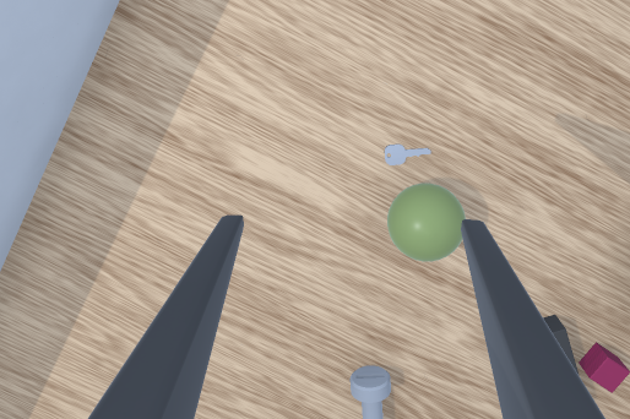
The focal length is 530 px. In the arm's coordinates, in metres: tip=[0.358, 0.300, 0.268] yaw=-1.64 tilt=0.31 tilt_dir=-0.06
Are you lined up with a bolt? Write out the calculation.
Bolt: pixel (371, 393)
Where the gripper would land: (355, 108)
Offset right in the picture ≈ 0.018 m
Offset up in the picture ≈ -0.255 m
Picture right, in the arm's axes = (cos(yaw), sin(yaw)) = (cos(-1.64), sin(-1.64)) = (-0.069, -0.998)
Picture up, in the arm's axes = (-sin(yaw), cos(yaw)) = (0.998, -0.069)
Move = offset right · picture right + offset up · picture up = 0.018 · (-0.069, -0.998) + (-0.255) · (0.998, -0.069) = (-0.256, 0.000) m
Goal = tip + move = (0.358, 0.300) + (-0.256, 0.000) = (0.102, 0.300) m
Distance to move = √((-0.256)² + 0.000²) = 0.256 m
Lined up (within 0.02 m)? 0.256 ≥ 0.02, so no
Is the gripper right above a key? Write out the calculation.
Key: pixel (402, 153)
Where the gripper would land: (355, 108)
Offset right in the picture ≈ 0.043 m
Offset up in the picture ≈ -0.039 m
Picture right, in the arm's axes = (cos(yaw), sin(yaw)) = (cos(-1.64), sin(-1.64)) = (-0.069, -0.998)
Picture up, in the arm's axes = (-sin(yaw), cos(yaw)) = (0.998, -0.069)
Move = offset right · picture right + offset up · picture up = 0.043 · (-0.069, -0.998) + (-0.039) · (0.998, -0.069) = (-0.042, -0.040) m
Goal = tip + move = (0.358, 0.300) + (-0.042, -0.040) = (0.316, 0.260) m
Distance to move = √((-0.042)² + (-0.040)²) = 0.058 m
Lined up (within 0.02 m)? 0.058 ≥ 0.02, so no
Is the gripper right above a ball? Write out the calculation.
Ball: pixel (425, 222)
Where the gripper would land: (355, 108)
Offset right in the picture ≈ 0.057 m
Offset up in the picture ≈ -0.082 m
Picture right, in the arm's axes = (cos(yaw), sin(yaw)) = (cos(-1.64), sin(-1.64)) = (-0.069, -0.998)
Picture up, in the arm's axes = (-sin(yaw), cos(yaw)) = (0.998, -0.069)
Move = offset right · picture right + offset up · picture up = 0.057 · (-0.069, -0.998) + (-0.082) · (0.998, -0.069) = (-0.086, -0.051) m
Goal = tip + move = (0.358, 0.300) + (-0.086, -0.051) = (0.272, 0.249) m
Distance to move = √((-0.086)² + (-0.051)²) = 0.100 m
Lined up (within 0.02 m)? 0.100 ≥ 0.02, so no
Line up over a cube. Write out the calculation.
Cube: pixel (603, 368)
Where the gripper would land: (355, 108)
Offset right in the picture ≈ 0.229 m
Offset up in the picture ≈ -0.232 m
Picture right, in the arm's axes = (cos(yaw), sin(yaw)) = (cos(-1.64), sin(-1.64)) = (-0.069, -0.998)
Picture up, in the arm's axes = (-sin(yaw), cos(yaw)) = (0.998, -0.069)
Move = offset right · picture right + offset up · picture up = 0.229 · (-0.069, -0.998) + (-0.232) · (0.998, -0.069) = (-0.247, -0.213) m
Goal = tip + move = (0.358, 0.300) + (-0.247, -0.213) = (0.111, 0.087) m
Distance to move = √((-0.247)² + (-0.213)²) = 0.326 m
Lined up to begin with (within 0.02 m)? 0.326 ≥ 0.02, so no
